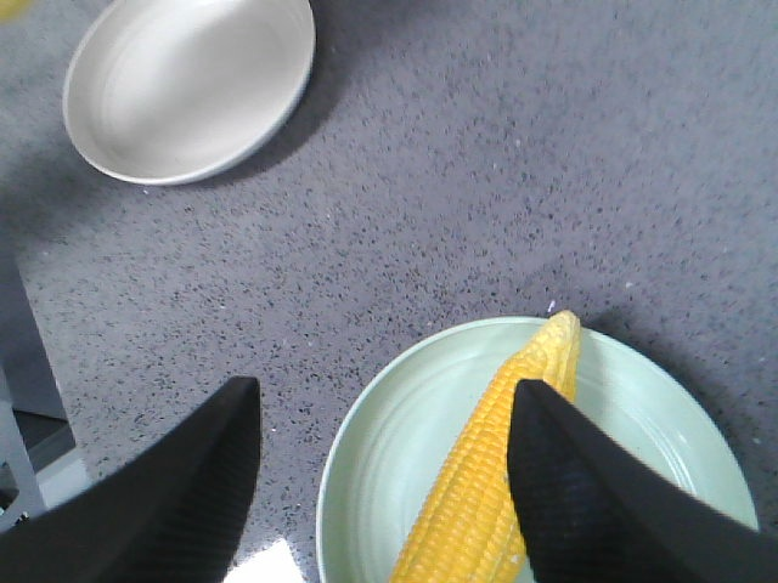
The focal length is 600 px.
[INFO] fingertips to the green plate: 201 millimetres
